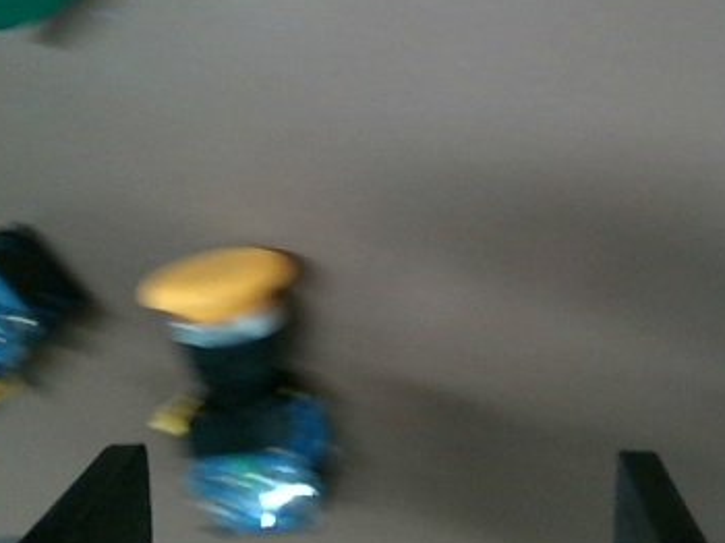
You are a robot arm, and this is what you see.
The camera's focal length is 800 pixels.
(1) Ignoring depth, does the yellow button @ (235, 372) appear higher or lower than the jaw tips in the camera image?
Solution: Higher.
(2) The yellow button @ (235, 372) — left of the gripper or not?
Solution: Yes.
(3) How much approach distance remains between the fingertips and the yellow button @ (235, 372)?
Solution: 5.6 cm.
